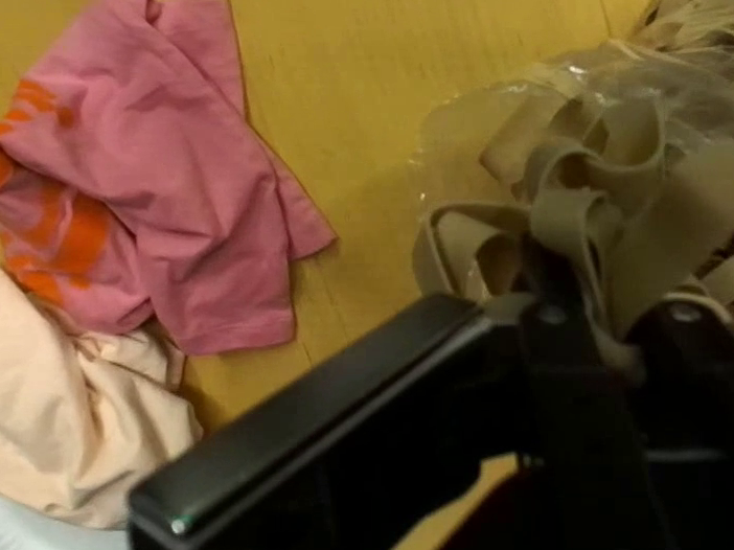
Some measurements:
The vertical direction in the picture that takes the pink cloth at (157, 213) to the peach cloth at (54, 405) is down.
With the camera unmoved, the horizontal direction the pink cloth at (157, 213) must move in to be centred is right.
